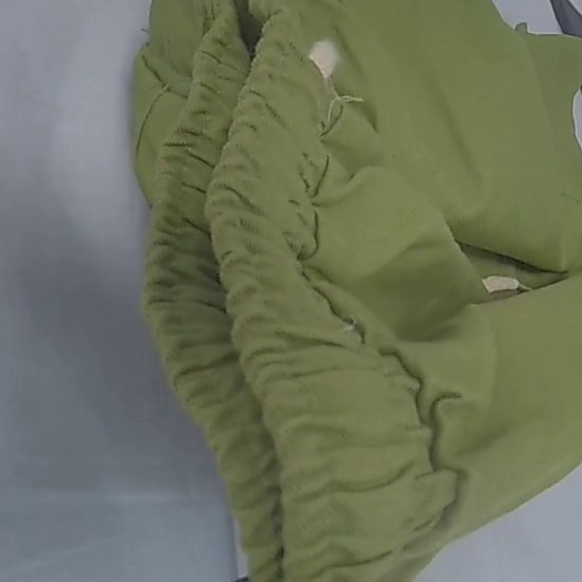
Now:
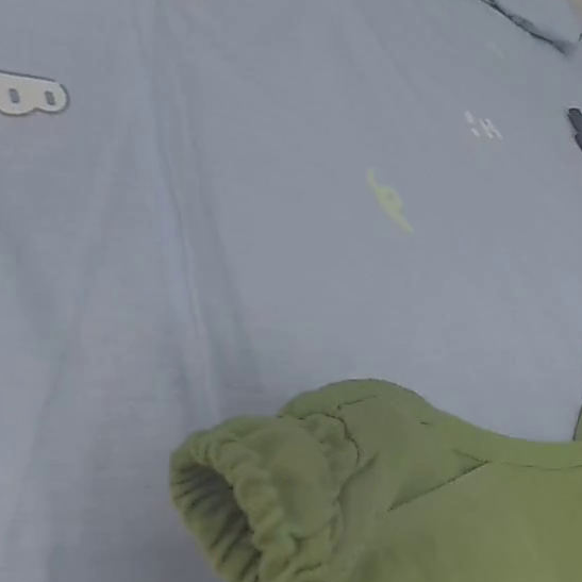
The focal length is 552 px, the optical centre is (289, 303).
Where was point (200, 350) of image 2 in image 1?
out of view
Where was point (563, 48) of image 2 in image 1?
out of view
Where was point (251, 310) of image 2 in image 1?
out of view
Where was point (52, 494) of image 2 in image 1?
out of view
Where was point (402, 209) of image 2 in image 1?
out of view
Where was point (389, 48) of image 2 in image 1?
out of view
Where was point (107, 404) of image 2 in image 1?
out of view
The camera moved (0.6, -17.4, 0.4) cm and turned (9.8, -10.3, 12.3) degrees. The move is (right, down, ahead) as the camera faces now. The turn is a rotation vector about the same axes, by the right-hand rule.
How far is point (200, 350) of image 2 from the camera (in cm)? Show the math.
Match in image 1: out of view, so can't triangulate
Depth by eye ≈ 24.3 cm
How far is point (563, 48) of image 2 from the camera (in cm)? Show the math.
Match in image 1: out of view, so can't triangulate
Depth by eye ≈ 80.5 cm
